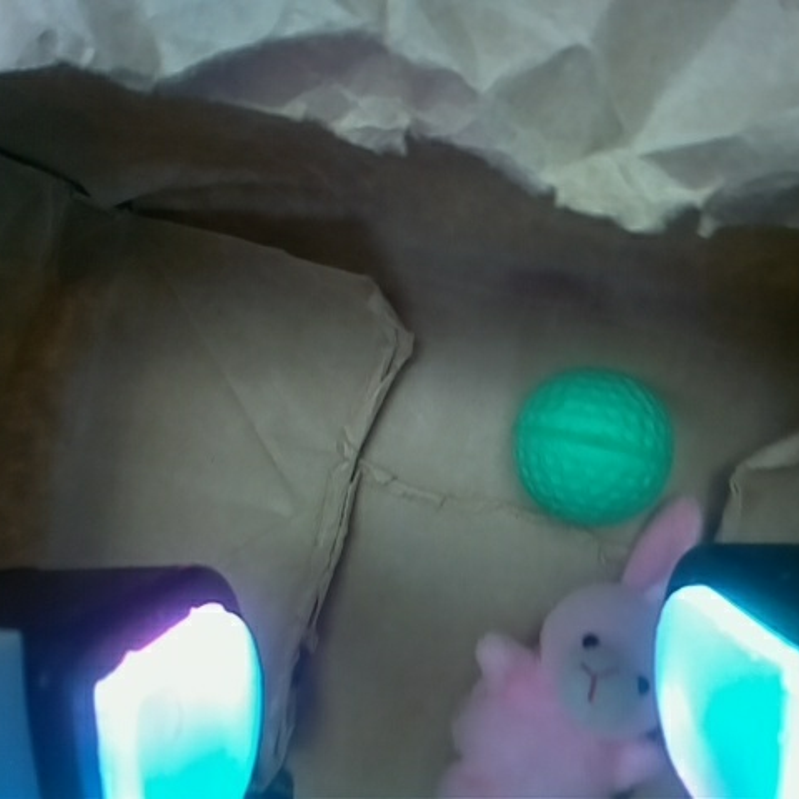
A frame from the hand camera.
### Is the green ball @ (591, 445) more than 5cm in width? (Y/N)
N

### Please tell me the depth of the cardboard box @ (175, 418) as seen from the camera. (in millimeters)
158mm or so.

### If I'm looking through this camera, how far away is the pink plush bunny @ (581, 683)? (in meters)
It's 0.123m away.

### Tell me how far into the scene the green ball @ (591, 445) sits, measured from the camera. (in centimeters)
11.7cm, roughly.

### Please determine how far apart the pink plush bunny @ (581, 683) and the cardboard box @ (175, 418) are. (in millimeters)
Around 129mm, point to point.

